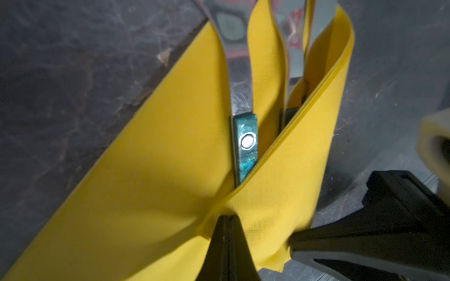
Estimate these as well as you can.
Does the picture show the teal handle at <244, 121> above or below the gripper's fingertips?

Above.

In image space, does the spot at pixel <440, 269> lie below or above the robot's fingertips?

Below.

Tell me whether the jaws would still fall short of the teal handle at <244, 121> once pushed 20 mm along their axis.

No.

